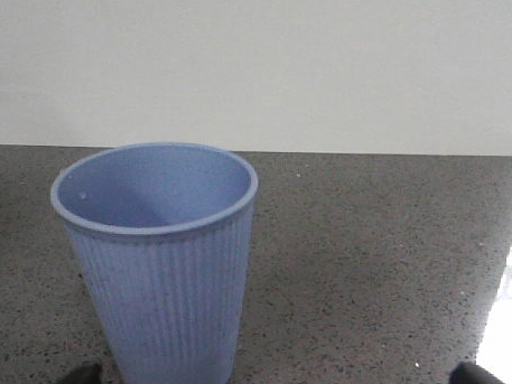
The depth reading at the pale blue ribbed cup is 27.4 cm.
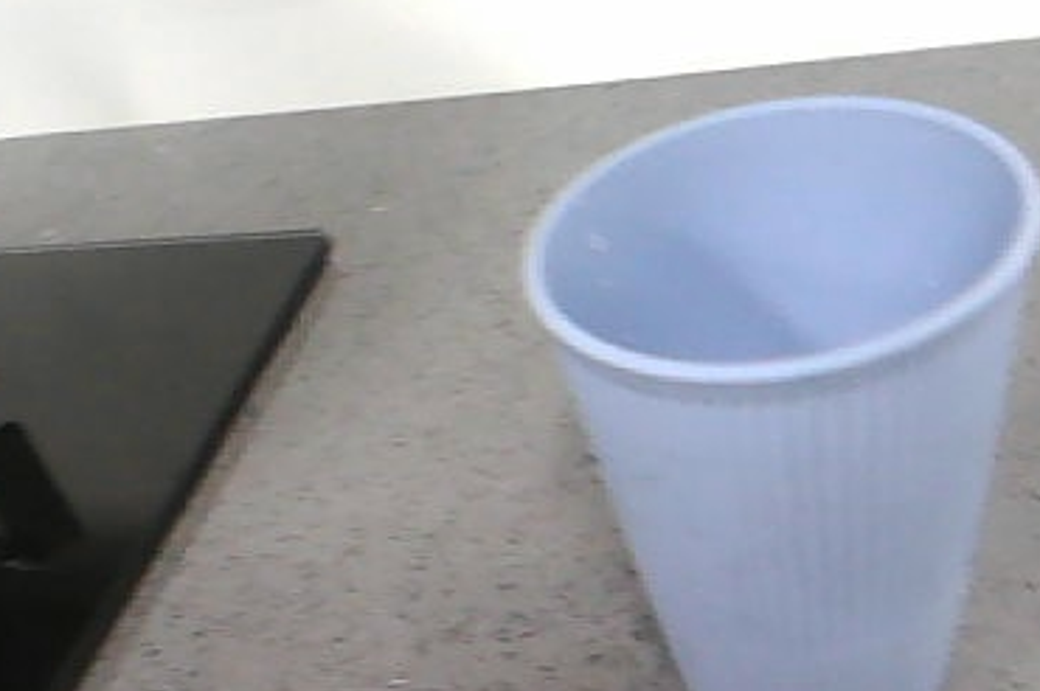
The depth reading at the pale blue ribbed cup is 26.7 cm.
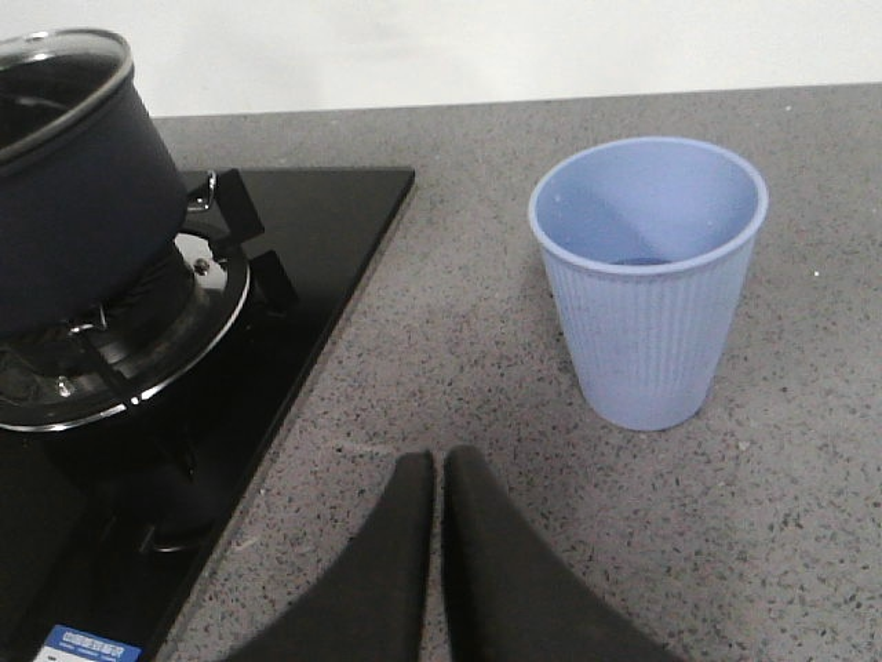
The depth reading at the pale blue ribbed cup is 28.8 cm.
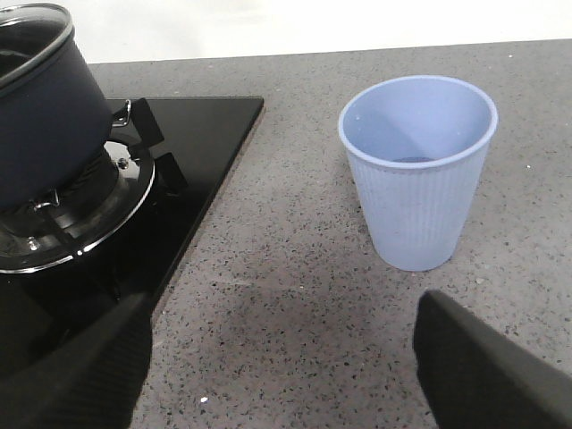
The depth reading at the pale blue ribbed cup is 28.1 cm.
